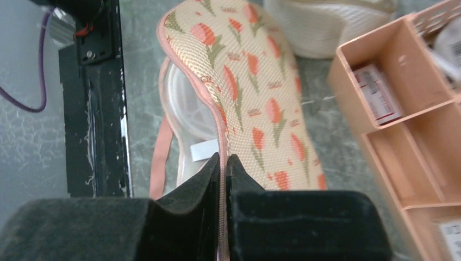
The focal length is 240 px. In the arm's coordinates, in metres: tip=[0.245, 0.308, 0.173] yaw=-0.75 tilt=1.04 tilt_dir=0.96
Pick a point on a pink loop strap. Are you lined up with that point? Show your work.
Pink loop strap: at (165, 131)
Where the gripper would land if lowered straight down: (261, 162)
Gap right in the picture ≈ -0.138 m
Gap up in the picture ≈ 0.046 m
Picture right, in the arm's axes = (cos(yaw), sin(yaw)) = (cos(-0.75), sin(-0.75)) = (0.732, -0.682)
Picture up, in the arm's axes = (-sin(yaw), cos(yaw)) = (0.682, 0.732)
Move = gap right × picture right + gap up × picture up = -0.138 × (0.732, -0.682) + 0.046 × (0.682, 0.732) = (-0.070, 0.128) m
Goal = tip + move = (0.245, 0.308) + (-0.070, 0.128) = (0.175, 0.436) m
Length of the move = √((-0.070)² + 0.128²) = 0.146 m
Lined up (within 0.02 m)? 0.146 ≥ 0.02, so no
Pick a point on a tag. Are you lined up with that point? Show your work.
Tag: at (204, 149)
Where the gripper would land if lowered straight down: (261, 162)
Gap right in the picture ≈ -0.074 m
Gap up in the picture ≈ 0.017 m
Picture right, in the arm's axes = (cos(yaw), sin(yaw)) = (cos(-0.75), sin(-0.75)) = (0.732, -0.682)
Picture up, in the arm's axes = (-sin(yaw), cos(yaw)) = (0.682, 0.732)
Move = gap right × picture right + gap up × picture up = -0.074 × (0.732, -0.682) + 0.017 × (0.682, 0.732) = (-0.043, 0.063) m
Goal = tip + move = (0.245, 0.308) + (-0.043, 0.063) = (0.202, 0.371) m
Length of the move = √((-0.043)² + 0.063²) = 0.076 m
Lined up (within 0.02 m)? 0.076 ≥ 0.02, so no
